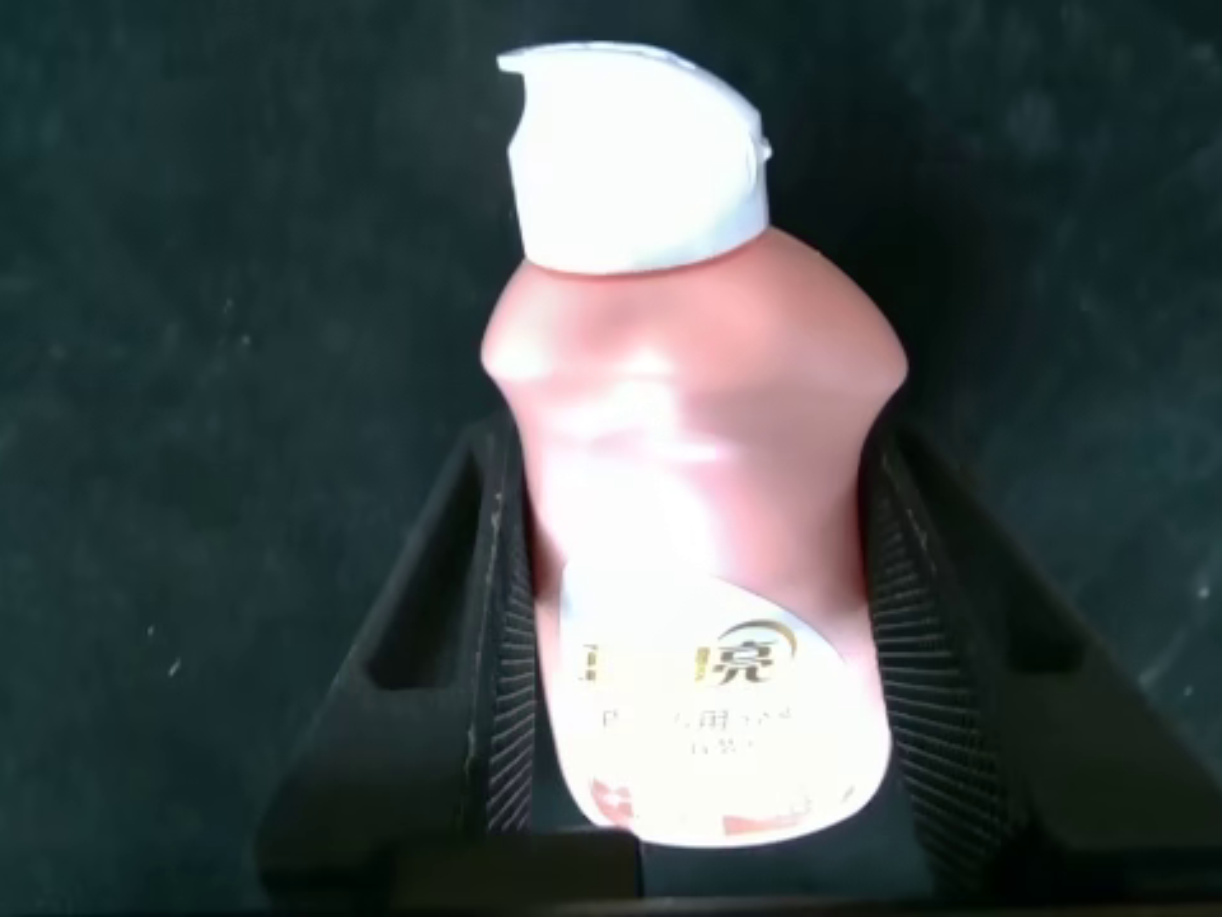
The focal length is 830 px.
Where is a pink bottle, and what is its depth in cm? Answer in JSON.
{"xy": [693, 357], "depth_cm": 8.8}
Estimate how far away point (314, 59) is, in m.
0.095
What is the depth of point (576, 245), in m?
0.087
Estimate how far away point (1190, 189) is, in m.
0.113
